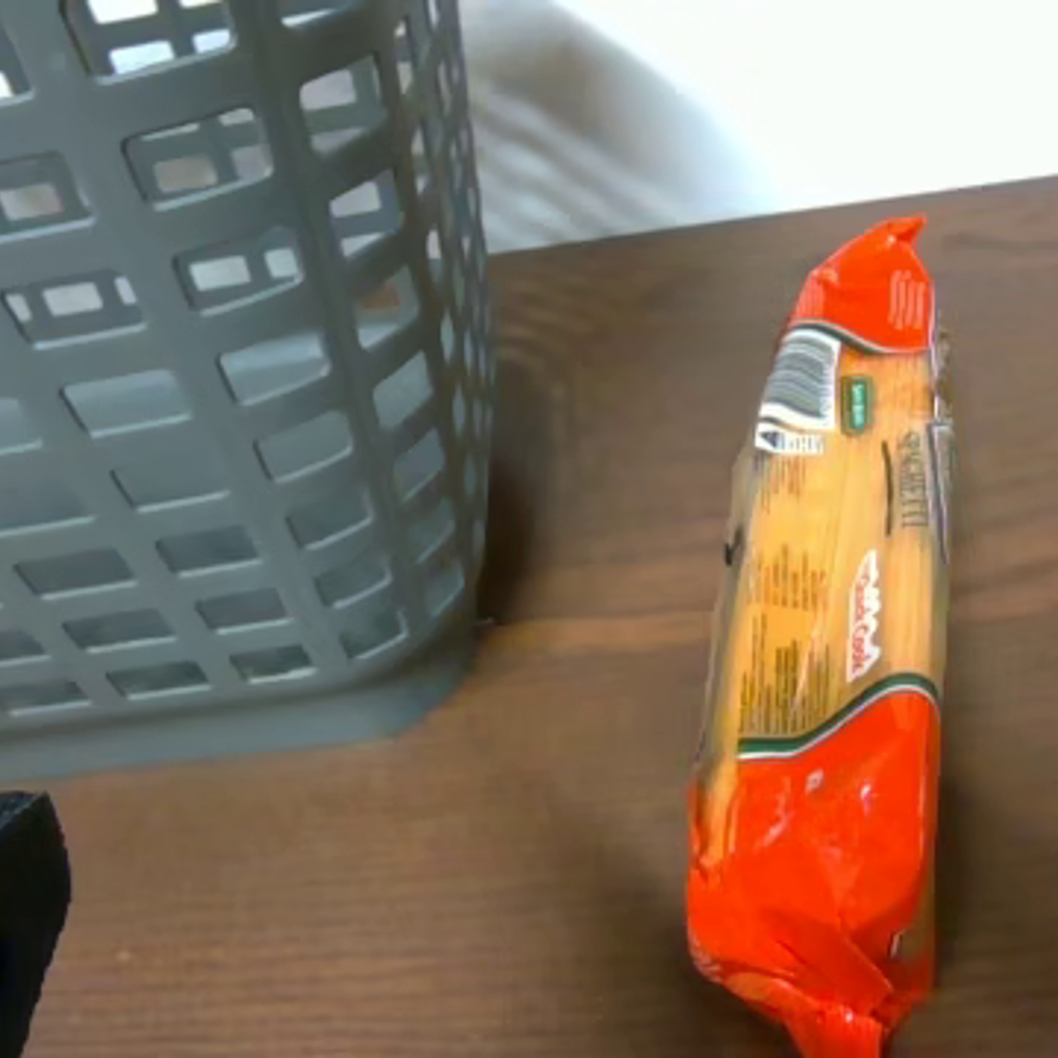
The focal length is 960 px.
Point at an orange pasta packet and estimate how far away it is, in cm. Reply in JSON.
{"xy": [821, 750], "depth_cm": 21.5}
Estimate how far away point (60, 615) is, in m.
0.243
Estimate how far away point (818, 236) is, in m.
0.545
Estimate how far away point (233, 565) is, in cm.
23.6
